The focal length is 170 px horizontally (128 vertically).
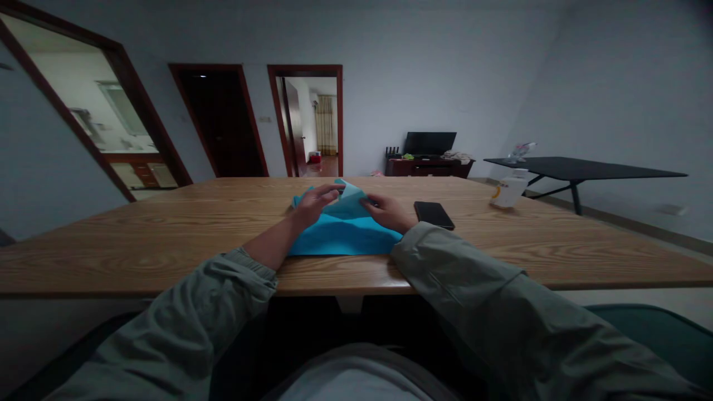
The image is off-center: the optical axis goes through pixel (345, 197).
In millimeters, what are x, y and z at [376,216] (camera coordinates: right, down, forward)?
(61, 49, 339)

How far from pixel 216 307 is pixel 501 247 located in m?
0.494

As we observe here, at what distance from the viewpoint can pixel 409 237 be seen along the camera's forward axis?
0.948ft

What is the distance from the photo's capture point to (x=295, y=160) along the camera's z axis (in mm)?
2717

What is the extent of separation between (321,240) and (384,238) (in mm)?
135

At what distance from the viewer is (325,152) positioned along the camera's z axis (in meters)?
5.668

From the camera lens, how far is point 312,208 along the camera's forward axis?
0.291 m

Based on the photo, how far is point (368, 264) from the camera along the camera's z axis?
31.1 cm

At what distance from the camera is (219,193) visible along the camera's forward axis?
655 mm

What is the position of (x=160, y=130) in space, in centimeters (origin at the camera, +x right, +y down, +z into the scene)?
(-185.2, -89.6, 174.1)

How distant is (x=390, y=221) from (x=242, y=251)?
0.250 m

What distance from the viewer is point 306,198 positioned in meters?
0.314

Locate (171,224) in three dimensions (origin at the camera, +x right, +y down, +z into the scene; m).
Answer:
(-0.443, 0.088, 0.443)

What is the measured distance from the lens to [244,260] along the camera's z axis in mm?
238

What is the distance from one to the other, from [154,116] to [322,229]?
2.494 metres

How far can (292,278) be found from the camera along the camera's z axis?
11.37 inches
